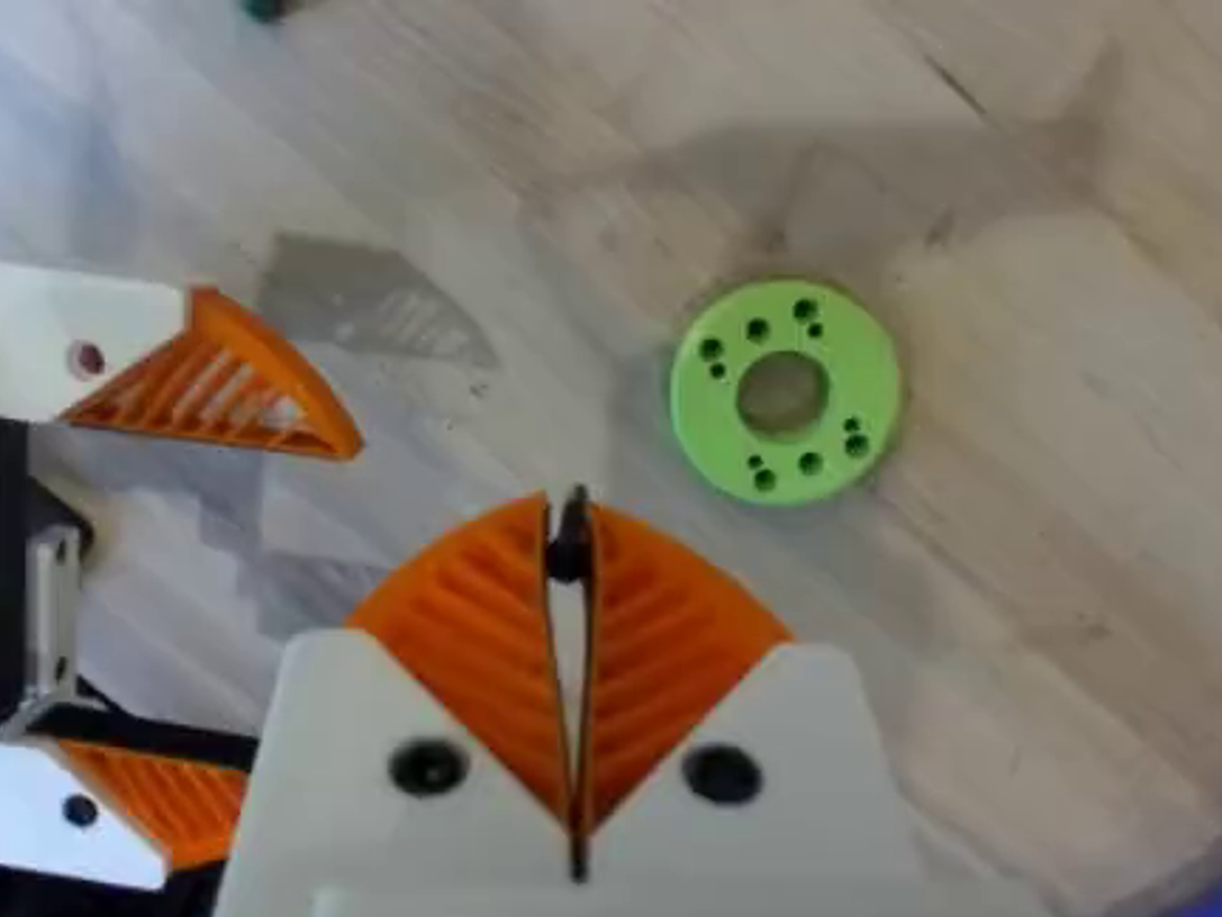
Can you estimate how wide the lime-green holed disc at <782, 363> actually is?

Roughly 8.8 centimeters.

